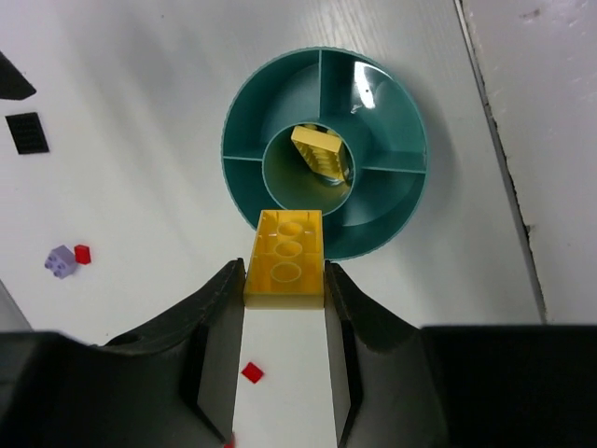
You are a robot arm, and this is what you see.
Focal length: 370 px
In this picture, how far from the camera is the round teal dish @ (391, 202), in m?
0.314 m.
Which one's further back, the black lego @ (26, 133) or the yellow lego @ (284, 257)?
The black lego.
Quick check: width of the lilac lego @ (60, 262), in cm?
3.9 cm.
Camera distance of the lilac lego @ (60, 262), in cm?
48.0 cm.
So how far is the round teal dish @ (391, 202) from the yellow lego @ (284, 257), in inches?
7.2 in.
